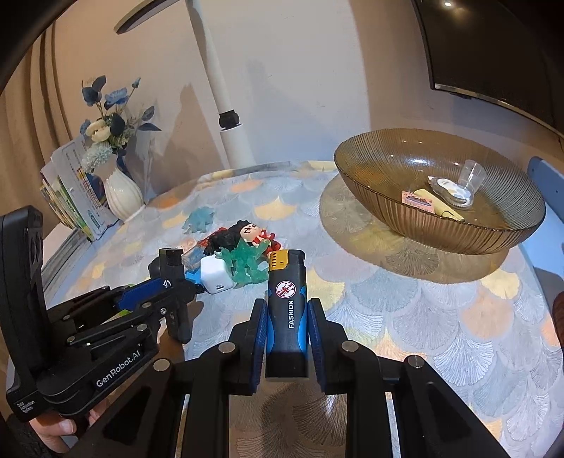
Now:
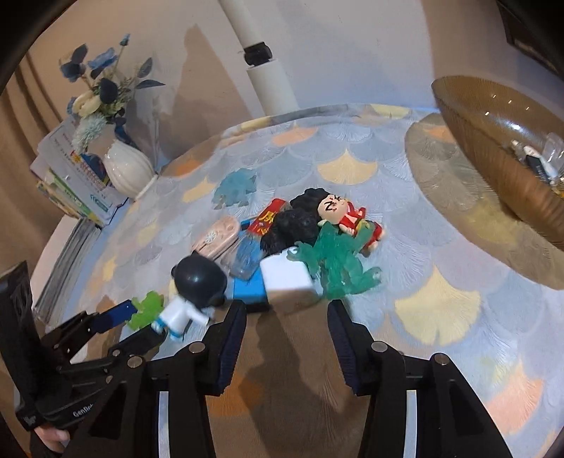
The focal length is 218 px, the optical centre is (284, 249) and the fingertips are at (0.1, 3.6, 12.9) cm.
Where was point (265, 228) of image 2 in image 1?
[207, 241]
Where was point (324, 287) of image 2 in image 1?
[233, 275]
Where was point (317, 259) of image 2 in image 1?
[231, 258]
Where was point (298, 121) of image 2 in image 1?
[252, 174]
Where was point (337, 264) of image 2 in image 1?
[242, 262]
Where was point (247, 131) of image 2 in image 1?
[216, 179]
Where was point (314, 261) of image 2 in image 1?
[229, 259]
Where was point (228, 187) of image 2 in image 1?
[194, 219]
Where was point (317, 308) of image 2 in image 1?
[231, 290]
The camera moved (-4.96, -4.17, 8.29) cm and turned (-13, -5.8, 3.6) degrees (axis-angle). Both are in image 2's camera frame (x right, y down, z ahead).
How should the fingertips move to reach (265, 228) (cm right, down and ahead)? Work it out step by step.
In image 1: (207, 241)
Lens distortion: too large to triangulate
Depth ≈ 15.7 cm
Right of the camera = (x - centre x) * depth / focal length = (265 - 284) * 15.7 / 218 = -1.4 cm
Down from the camera = (y - centre y) * depth / focal length = (228 - 249) * 15.7 / 218 = -1.5 cm
From the fingertips = (right, down, depth) - fingertips = (-1.4, -1.5, 15.7) - (0.1, 3.6, 12.9) = (-1.5, -5.1, 2.8) cm
Between the fingers? no
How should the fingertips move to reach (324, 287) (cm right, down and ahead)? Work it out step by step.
In image 1: (233, 275)
Lens distortion: small
Without the rotation = (233, 275) rotated by (13, 5.8, -3.6) degrees = (256, 228)
Parallax in x = 256 - 324 = -68 px
Pixels from centre = 256 - 284 = -28 px
Depth = (focal length * move right - pixels from centre * move ahead) / parallax = (218 * (-4.96) - (-28) * 8.29) / (-68) = (-1081.28 - (-232.12)) / (-68) = -849.16 / (-68) = 12.5 cm
Right of the camera = (x - centre x) * depth / focal length = (324 - 284) * 12.5 / 218 = 2.3 cm
Down from the camera = (y - centre y) * depth / focal length = (287 - 249) * 12.5 / 218 = 2.2 cm
From the fingertips = (right, down, depth) - fingertips = (2.3, 2.2, 12.5) - (0.1, 3.6, 12.9) = (2.2, -1.4, -0.4) cm
Between the fingers? maybe
